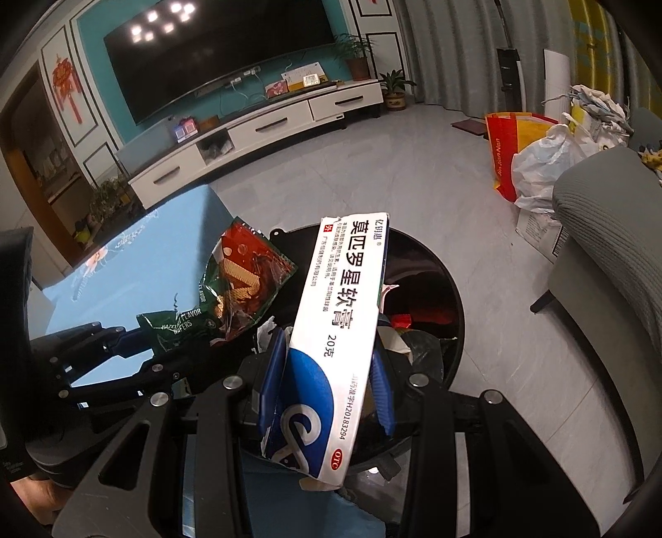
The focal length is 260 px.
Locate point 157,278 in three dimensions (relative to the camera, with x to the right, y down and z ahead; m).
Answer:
(-0.226, 0.012, 0.283)

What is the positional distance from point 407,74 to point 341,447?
8.618 feet

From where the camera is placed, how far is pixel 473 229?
761 mm

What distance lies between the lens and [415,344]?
0.493 feet

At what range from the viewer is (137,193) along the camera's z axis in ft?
4.653

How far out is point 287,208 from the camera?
1.122 m

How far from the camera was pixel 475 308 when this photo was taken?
57.7cm

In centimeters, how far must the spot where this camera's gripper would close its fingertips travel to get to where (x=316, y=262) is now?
4.1

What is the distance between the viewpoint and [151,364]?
0.359 feet

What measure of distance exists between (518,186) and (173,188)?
1.974m

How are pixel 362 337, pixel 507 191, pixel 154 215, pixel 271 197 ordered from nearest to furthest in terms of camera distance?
pixel 362 337 < pixel 154 215 < pixel 507 191 < pixel 271 197

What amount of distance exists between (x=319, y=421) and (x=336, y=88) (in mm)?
1970

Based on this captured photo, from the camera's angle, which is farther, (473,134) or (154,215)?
(473,134)

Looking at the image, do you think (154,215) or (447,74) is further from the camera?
(447,74)

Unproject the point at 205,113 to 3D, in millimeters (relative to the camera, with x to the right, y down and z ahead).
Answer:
(-932, -1183, 1508)

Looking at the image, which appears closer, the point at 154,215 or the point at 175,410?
the point at 175,410

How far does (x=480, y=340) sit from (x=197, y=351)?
59.9 centimetres

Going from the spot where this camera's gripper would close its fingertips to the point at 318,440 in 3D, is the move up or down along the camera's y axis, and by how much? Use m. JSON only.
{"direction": "down", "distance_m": 0.031}

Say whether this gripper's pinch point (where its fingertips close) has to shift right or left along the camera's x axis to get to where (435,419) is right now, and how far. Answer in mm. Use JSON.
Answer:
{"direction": "right", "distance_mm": 29}

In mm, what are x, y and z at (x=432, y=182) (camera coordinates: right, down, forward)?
(457, -380, 1001)

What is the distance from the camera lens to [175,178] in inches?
58.92

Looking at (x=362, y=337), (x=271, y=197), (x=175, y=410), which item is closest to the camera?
(x=175, y=410)

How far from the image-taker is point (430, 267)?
0.644 ft

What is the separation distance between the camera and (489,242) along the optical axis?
0.705 m

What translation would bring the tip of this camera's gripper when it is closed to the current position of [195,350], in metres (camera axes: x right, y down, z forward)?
(-0.084, 0.014, 0.011)

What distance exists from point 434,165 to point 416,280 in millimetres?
1108

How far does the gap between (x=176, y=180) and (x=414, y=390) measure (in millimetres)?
1932
